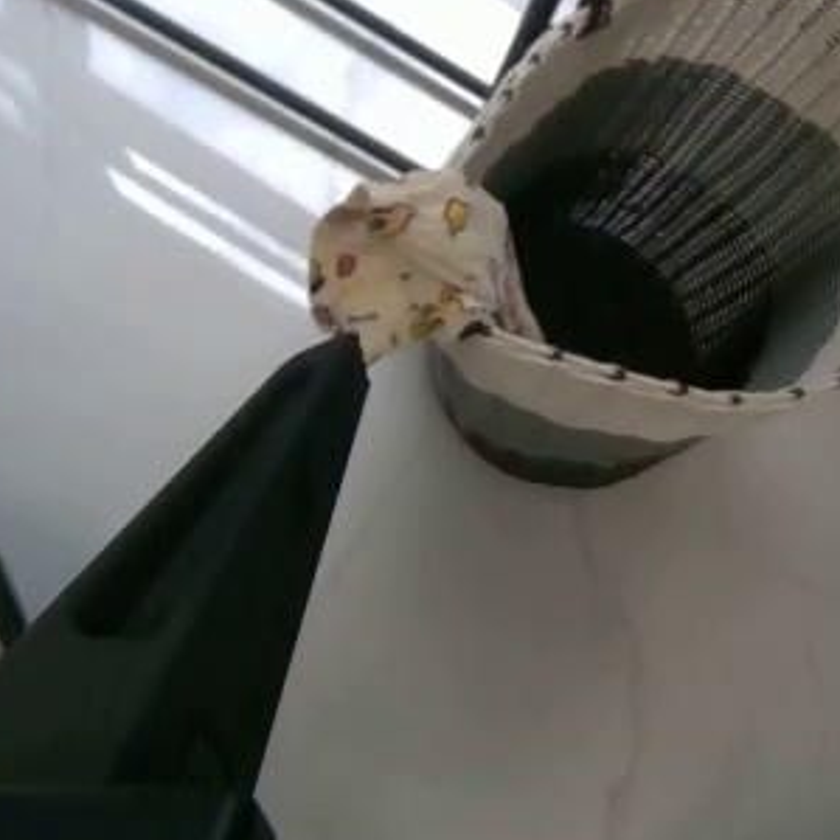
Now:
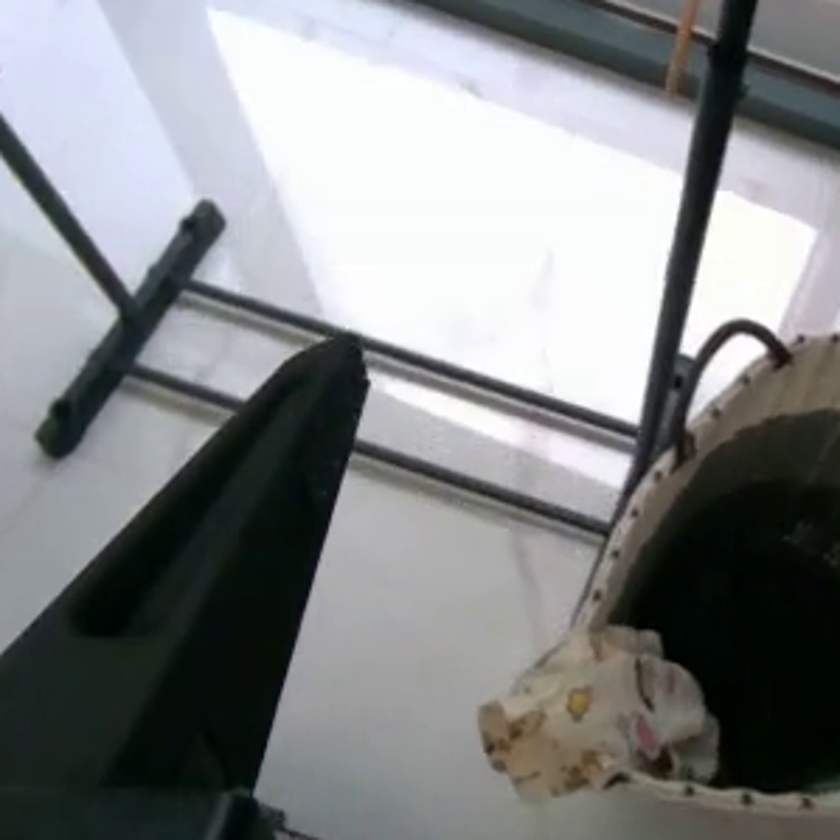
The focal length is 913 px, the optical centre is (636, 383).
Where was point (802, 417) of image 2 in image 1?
[696, 69]
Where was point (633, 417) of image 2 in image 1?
[479, 79]
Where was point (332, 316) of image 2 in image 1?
out of view
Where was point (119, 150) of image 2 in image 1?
out of view
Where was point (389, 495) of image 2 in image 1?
[170, 87]
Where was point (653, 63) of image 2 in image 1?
out of view
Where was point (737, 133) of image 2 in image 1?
out of view
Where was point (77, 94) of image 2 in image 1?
out of view
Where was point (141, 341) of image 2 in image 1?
out of view
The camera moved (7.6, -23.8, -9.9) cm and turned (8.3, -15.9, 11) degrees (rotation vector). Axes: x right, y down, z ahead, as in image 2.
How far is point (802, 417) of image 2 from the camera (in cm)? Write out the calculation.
Same point in image 1: (696, 69)
Lens distortion: small
Corrected for the turn = (696, 69) rotated by (-8.3, 15.9, -11) degrees = (902, 169)
Shift in y = 169 − 417 = -248 px
Pixels from centre = 169 − 383 = -214 px
Depth = (focal length × move down − pixels from centre × move ahead) / shift = (913 × (-23.8) − (-214) × (-9.9)) / (-248) = (-21729.4 − 2118.6) / (-248) = -23848 / (-248) = 96.2 cm
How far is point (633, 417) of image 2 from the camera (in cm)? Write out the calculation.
Same point in image 1: (479, 79)
Lens distortion: small
Corrected for the turn = (479, 79) rotated by (-8.3, 15.9, -11) degrees = (694, 233)
Shift in y = 233 − 417 = -184 px
Pixels from centre = 233 − 383 = -150 px
Depth = (focal length × move down − pixels from centre × move ahead) / shift = (913 × (-23.8) − (-150) × (-9.9)) / (-184) = (-21729.4 − 1485) / (-184) = -23214.4 / (-184) = 126.2 cm
